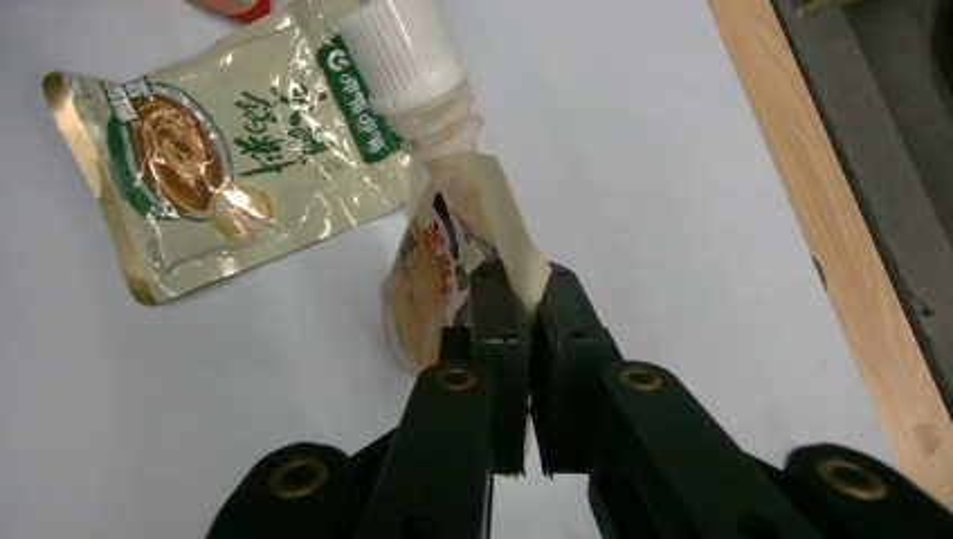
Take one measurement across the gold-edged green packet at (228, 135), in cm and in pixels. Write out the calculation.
Actual size ≈ 11.4 cm
Endpoints: (202, 51), (268, 259)
Size in pixels = √((268 − 202)² + (259 − 51)²) = 218 px
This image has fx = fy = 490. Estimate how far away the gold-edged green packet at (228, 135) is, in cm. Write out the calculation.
Depth = focal length × actual size ÷ size in pixels = 490 × 11.4 ÷ 218 = 25.6 cm
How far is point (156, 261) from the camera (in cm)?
23.8
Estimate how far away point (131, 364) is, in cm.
23.3
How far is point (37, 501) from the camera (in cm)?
21.5
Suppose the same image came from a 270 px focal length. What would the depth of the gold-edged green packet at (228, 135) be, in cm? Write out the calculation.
Depth = focal length × actual size ÷ size in pixels = 270 × 11.4 ÷ 218 = 14.1 cm
